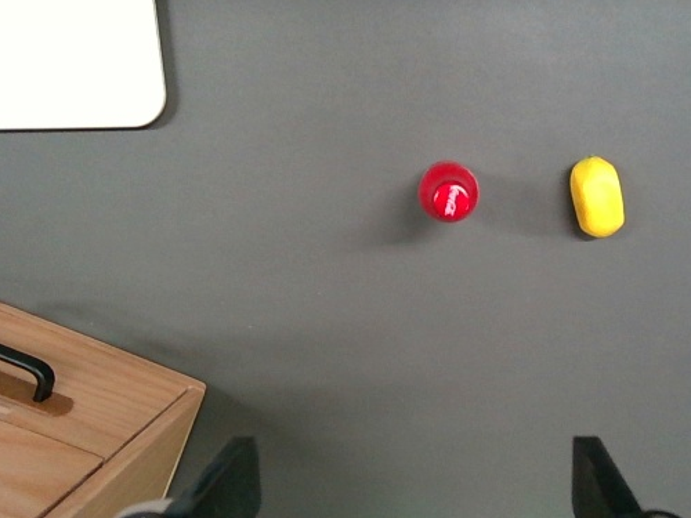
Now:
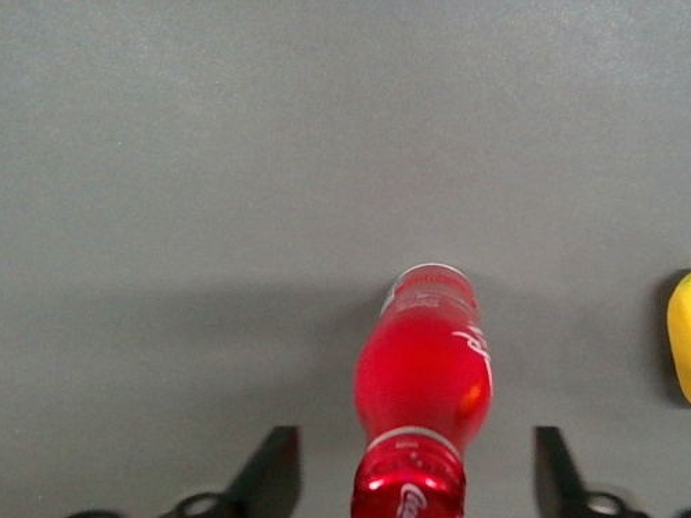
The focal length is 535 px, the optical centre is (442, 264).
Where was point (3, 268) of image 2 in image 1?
[214, 166]
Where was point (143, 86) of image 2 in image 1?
[292, 66]
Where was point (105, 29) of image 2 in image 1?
[273, 37]
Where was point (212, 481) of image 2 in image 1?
[325, 285]
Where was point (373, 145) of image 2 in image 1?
[413, 97]
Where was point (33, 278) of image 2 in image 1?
[230, 171]
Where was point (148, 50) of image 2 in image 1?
[296, 48]
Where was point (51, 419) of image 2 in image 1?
[237, 251]
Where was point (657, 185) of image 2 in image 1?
[562, 116]
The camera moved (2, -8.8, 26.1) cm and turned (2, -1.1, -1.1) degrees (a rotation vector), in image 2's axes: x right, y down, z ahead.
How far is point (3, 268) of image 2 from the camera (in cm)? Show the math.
In image 1: (214, 166)
Lens distortion: small
Without the rotation = (214, 166) rotated by (-2, 1.1, 1.1) degrees = (229, 182)
Disparity in x = 229 - 3 = 226 px
Pixels from centre = 229 - 442 = -213 px
Depth = (focal length × move right - pixels from centre × move ahead) / disparity = (535 × 2 - (-213) × 26.1) / 226 = (1070 - (-5559.3)) / 226 = 6629.3 / 226 = 29.3 cm
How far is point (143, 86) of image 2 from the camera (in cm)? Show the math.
In image 1: (292, 66)
Lens distortion: small
Without the rotation = (292, 66) rotated by (-2, 1.1, 1.1) degrees = (308, 85)
Disparity in x = 308 - 143 = 165 px
Pixels from centre = 308 - 442 = -134 px
Depth = (focal length × move right - pixels from centre × move ahead) / disparity = (535 × 2 - (-134) × 26.1) / 165 = (1070 - (-3497.4)) / 165 = 4567.4 / 165 = 27.7 cm
